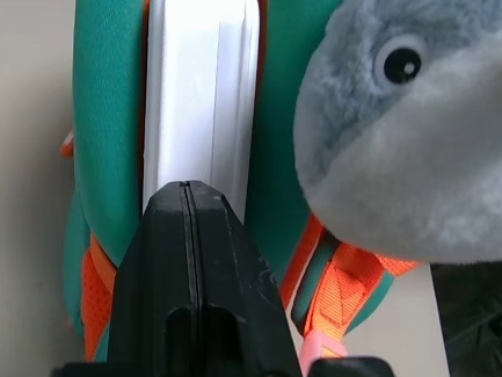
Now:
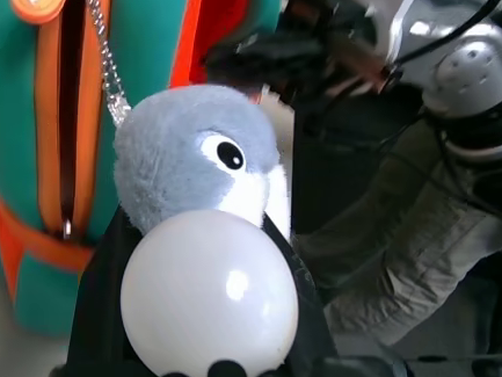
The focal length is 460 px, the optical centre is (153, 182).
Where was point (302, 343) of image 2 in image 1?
on the gripper
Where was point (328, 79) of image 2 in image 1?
out of view
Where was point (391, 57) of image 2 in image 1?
out of view
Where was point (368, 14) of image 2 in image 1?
out of view
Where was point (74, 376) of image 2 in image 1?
on the gripper
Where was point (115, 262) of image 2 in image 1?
on the gripper
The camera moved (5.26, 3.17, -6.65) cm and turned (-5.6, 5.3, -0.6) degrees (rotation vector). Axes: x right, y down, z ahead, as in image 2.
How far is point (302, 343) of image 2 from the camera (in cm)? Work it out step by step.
In image 1: it moves with the camera, so can't triangulate
Depth by eye: about 7.7 cm
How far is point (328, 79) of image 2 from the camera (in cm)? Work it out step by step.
In image 1: out of view, so can't triangulate
Depth by eye: about 28.9 cm
